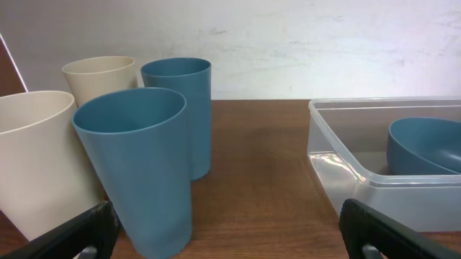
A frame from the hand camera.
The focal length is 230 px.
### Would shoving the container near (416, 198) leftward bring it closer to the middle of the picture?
yes

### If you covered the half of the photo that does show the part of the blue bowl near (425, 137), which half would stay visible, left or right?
left

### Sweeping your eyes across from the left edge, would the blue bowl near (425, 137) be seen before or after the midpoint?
after

